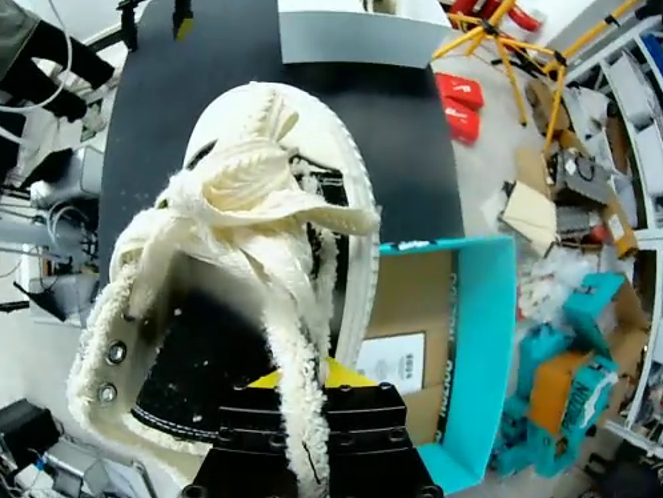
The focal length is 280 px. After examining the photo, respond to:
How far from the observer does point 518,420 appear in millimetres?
1133

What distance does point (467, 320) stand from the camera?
408mm

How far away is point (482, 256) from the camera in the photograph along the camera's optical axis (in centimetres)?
38.1

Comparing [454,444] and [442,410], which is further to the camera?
[442,410]

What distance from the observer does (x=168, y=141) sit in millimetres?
424

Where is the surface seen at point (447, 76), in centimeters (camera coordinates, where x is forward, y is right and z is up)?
(123.6, 64.6, 94.2)

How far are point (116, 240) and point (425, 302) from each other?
56.5cm

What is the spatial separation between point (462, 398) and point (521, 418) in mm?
1344

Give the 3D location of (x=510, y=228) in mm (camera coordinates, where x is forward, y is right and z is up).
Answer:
(1227, 915, 112)

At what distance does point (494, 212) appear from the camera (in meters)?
1.29

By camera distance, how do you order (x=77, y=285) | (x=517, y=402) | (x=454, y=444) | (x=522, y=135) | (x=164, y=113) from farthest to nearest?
(x=522, y=135) → (x=517, y=402) → (x=77, y=285) → (x=164, y=113) → (x=454, y=444)

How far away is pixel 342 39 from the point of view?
0.40 metres

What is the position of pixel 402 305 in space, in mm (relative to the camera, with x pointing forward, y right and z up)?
(453, 119, -93)

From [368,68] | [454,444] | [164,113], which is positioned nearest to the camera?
[454,444]

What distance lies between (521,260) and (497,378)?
113.1 cm

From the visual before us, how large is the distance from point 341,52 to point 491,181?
1.20 metres

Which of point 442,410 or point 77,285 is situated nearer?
point 442,410

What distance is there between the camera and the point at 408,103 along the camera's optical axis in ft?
1.56

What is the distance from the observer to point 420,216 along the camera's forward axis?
464mm

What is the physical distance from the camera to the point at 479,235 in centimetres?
127.0

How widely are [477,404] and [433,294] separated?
0.20 meters

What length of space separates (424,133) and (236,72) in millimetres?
374

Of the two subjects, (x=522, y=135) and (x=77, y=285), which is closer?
(x=77, y=285)
